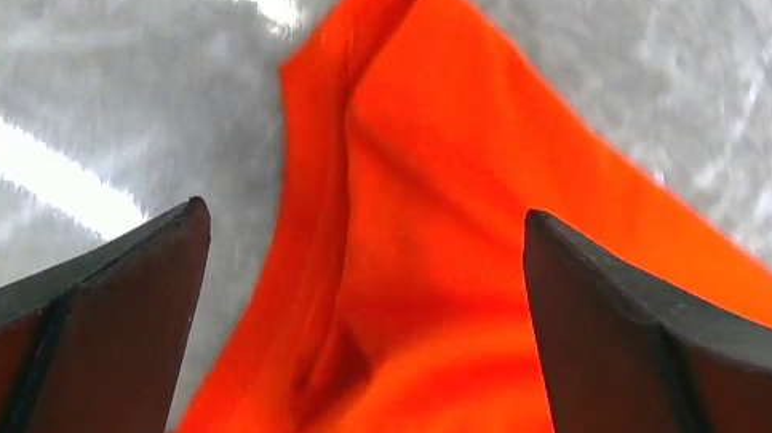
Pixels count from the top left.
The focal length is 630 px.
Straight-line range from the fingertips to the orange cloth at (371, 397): 12.3 cm.
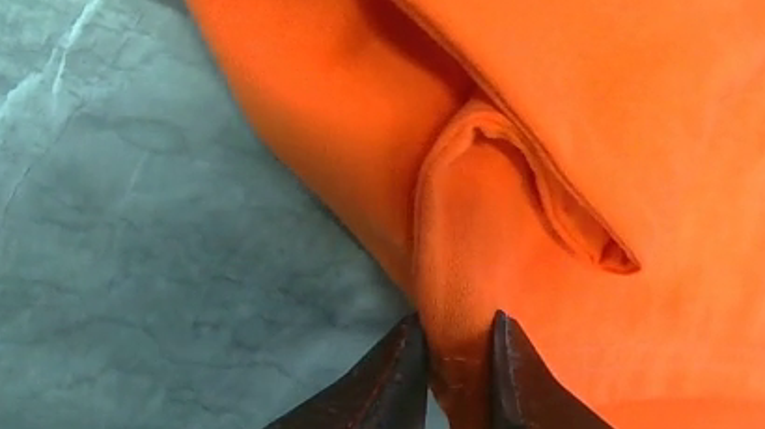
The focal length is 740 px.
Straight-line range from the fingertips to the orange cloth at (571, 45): 6.5 cm.
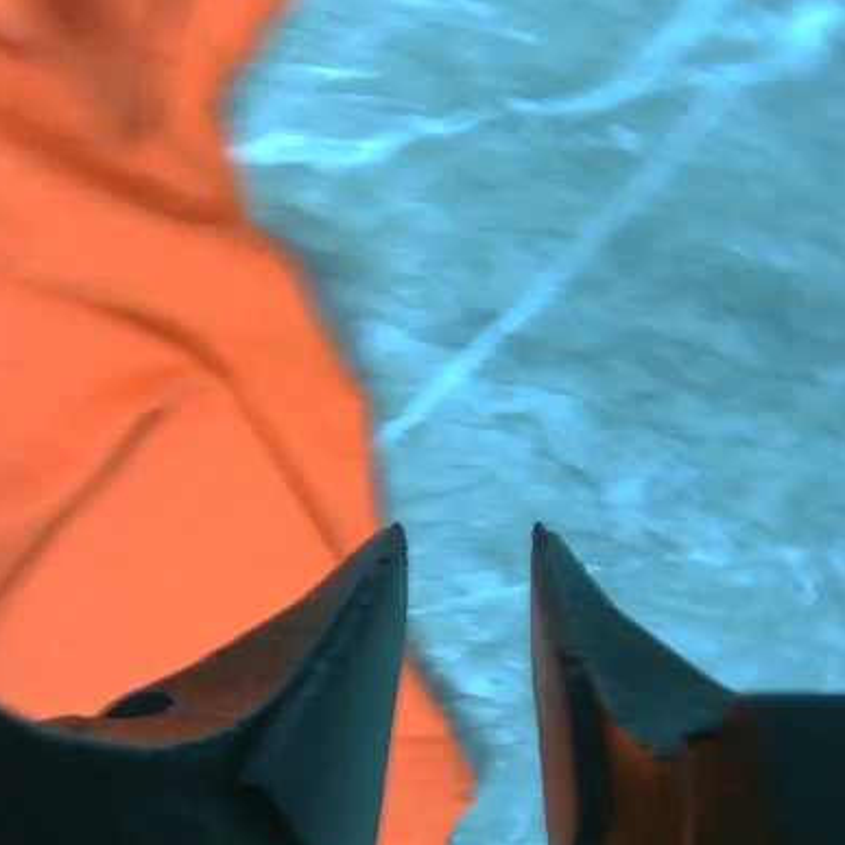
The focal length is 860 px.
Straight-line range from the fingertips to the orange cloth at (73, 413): 13.1 cm.
